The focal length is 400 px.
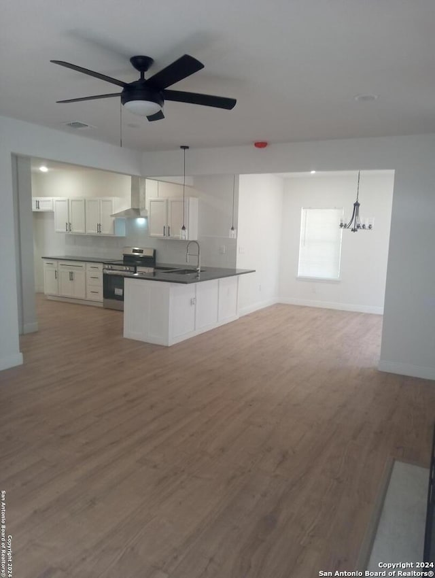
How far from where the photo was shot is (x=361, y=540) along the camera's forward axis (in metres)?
2.14

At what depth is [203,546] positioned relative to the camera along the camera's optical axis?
207 cm

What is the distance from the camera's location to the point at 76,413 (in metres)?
3.47

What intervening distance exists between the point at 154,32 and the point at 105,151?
11.9 ft

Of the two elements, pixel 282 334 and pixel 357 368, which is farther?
pixel 282 334

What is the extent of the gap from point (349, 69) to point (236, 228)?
451 cm

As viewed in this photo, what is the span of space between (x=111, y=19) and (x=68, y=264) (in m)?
6.60

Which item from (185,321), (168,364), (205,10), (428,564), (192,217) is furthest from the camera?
(192,217)

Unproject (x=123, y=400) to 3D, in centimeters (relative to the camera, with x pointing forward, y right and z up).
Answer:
(378, -88, -104)

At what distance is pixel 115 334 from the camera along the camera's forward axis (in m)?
6.07

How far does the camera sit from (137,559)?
1967mm

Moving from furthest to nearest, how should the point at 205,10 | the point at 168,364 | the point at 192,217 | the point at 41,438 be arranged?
the point at 192,217 > the point at 168,364 > the point at 41,438 > the point at 205,10

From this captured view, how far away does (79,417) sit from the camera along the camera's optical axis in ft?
11.2

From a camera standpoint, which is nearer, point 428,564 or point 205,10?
point 428,564

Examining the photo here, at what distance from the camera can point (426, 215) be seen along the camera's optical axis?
14.8 feet

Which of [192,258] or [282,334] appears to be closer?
[282,334]

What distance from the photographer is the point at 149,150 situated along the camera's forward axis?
6.21 metres

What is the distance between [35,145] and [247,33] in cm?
329

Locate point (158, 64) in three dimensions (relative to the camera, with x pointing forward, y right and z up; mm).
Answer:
(2758, -402, 1531)

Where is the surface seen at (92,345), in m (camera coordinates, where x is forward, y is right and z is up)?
(5.53, -1.71, -0.77)

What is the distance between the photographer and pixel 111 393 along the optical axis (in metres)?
3.93

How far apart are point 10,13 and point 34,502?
271cm

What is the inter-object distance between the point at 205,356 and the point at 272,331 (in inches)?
70.6
